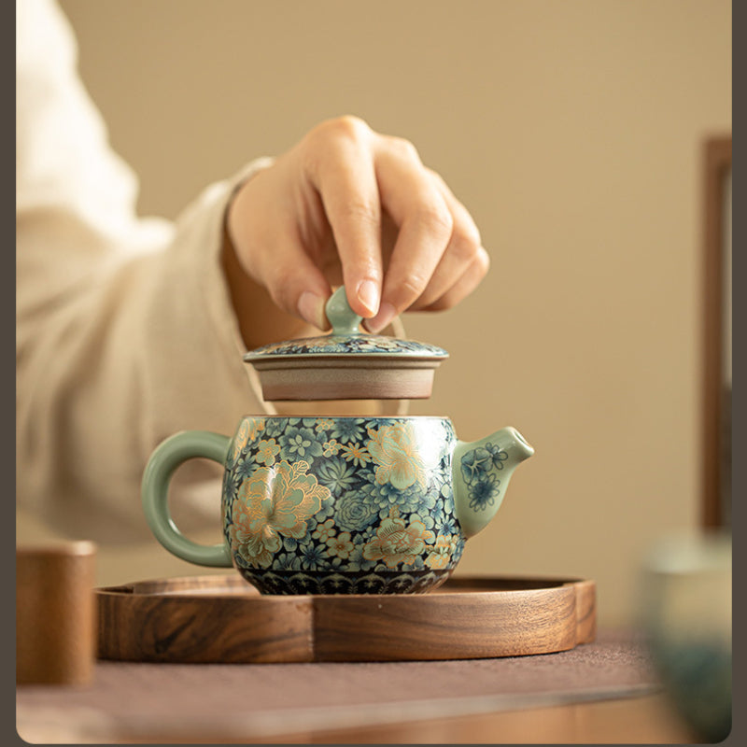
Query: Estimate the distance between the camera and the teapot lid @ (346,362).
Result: About 65.8 cm
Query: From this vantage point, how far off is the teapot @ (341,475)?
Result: About 64.5 cm
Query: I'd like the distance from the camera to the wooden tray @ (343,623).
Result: About 62.2 cm
